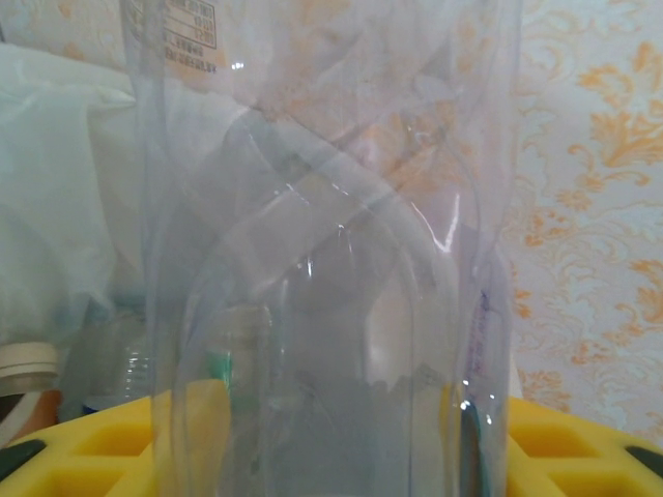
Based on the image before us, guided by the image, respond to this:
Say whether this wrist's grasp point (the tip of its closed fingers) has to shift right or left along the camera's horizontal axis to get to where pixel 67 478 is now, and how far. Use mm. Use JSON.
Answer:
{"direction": "left", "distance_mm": 39}

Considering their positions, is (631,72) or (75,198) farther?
(75,198)

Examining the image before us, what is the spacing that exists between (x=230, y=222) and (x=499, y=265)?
0.142 m

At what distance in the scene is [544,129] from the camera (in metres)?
0.167

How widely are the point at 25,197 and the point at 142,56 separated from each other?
97 millimetres

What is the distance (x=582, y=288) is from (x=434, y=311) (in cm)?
10.6

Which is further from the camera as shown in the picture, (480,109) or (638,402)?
(638,402)

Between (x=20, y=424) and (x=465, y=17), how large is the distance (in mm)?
292

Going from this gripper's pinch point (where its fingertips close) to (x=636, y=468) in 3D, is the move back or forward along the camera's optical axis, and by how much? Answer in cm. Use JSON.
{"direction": "back", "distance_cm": 3.6}

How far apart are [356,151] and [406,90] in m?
0.037

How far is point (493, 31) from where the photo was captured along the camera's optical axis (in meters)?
0.154

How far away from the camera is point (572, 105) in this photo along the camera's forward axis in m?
0.157

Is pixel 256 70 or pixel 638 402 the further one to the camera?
pixel 638 402

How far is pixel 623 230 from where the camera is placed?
18.1cm

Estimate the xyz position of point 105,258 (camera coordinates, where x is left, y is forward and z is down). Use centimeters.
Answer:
(11.6, 21.3, 0.5)

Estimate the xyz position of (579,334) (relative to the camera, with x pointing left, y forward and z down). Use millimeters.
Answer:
(-144, 229, 49)

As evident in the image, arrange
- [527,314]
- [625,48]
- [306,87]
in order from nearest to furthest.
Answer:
[625,48], [306,87], [527,314]

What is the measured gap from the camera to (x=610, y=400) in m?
0.252

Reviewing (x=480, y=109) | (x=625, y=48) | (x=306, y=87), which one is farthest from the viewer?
(x=306, y=87)

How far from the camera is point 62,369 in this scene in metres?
0.250

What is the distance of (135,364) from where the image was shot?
25.7cm

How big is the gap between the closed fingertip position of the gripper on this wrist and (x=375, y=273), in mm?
81

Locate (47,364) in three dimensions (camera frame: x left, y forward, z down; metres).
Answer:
(0.168, 0.242, 0.069)

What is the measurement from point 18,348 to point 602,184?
1.025 ft

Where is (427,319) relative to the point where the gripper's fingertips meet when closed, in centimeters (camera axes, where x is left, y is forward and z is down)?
(-3.7, 6.2, -0.8)

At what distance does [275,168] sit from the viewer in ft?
0.600

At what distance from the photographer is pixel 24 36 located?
256 millimetres
